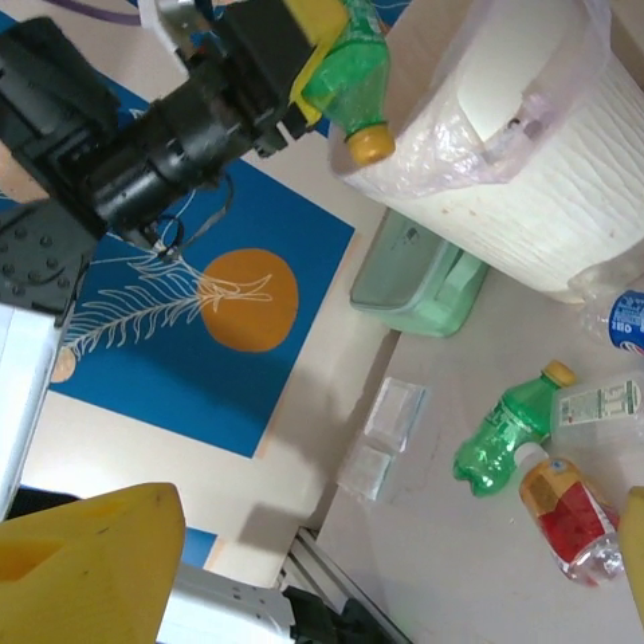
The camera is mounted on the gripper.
Q1. Depth of the red-printed bottle at [577, 522] from the viewer in cm? A rough figure will do.
A1. 41

Q2. To grasp the yellow cap at [372, 144], what opening width is needed in cm? A rough figure will do.
A2. 3

Q3. In three-dimensional space, how far apart are the yellow cap at [372, 144] and the red-printed bottle at [577, 522] in cm? A rough figure will do.
A3. 32

Q4. Depth to the yellow cap at [372, 144], please. Give it in cm. A rough figure will do.
A4. 35

Q5. Longest side of the red-printed bottle at [577, 522] — how long in cm? A rough figure will do.
A5. 13

